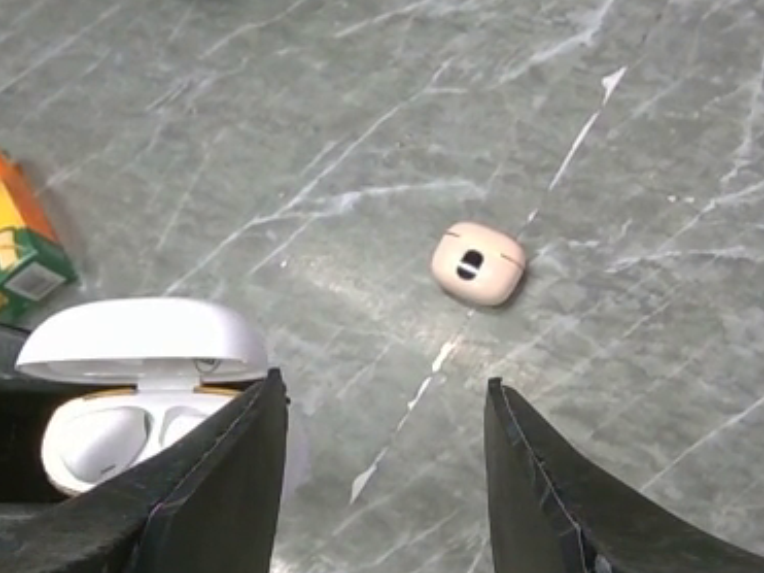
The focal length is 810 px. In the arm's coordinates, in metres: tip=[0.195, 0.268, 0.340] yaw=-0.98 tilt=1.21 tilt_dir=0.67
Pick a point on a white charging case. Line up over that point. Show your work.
White charging case: pixel (171, 349)
Going straight down, the gripper lands at: (533, 522)
Gap right in the picture ≈ -0.040 m
Gap up in the picture ≈ 0.011 m
Picture right, in the arm's axes = (cos(yaw), sin(yaw)) = (cos(-0.98), sin(-0.98)) = (0.557, -0.830)
Picture up, in the arm's axes = (-sin(yaw), cos(yaw)) = (0.830, 0.557)
Move = gap right × picture right + gap up × picture up = -0.040 × (0.557, -0.830) + 0.011 × (0.830, 0.557) = (-0.013, 0.039) m
Goal = tip + move = (0.195, 0.268) + (-0.013, 0.039) = (0.182, 0.307) m
Distance to move = √((-0.013)² + 0.039²) = 0.041 m
Already lined up (within 0.02 m)? 0.041 ≥ 0.02, so no
